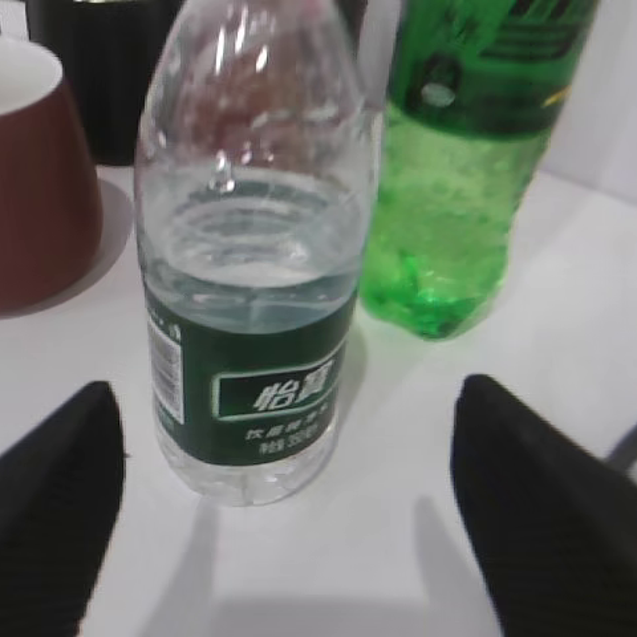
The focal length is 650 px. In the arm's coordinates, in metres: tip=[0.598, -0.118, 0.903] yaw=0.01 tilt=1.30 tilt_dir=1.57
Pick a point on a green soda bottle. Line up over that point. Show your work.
Green soda bottle: pixel (469, 147)
Where the gripper would land: (278, 620)
Error right in the image ≈ 0.059 m
Error up in the image ≈ 0.112 m
Image right, in the arm's axes = (cos(yaw), sin(yaw)) = (cos(0.01), sin(0.01)) = (1.000, 0.010)
Image up, in the arm's axes = (-sin(yaw), cos(yaw)) = (-0.010, 1.000)
Move = error right × image right + error up × image up = 0.059 × (1.000, 0.010) + 0.112 × (-0.010, 1.000) = (0.058, 0.113) m
New position = tip + move = (0.598, -0.118) + (0.058, 0.113) = (0.656, -0.005) m
Length of the move = √(0.058² + 0.113²) = 0.127 m
Lined up already (within 0.02 m)? 0.127 ≥ 0.02, so no
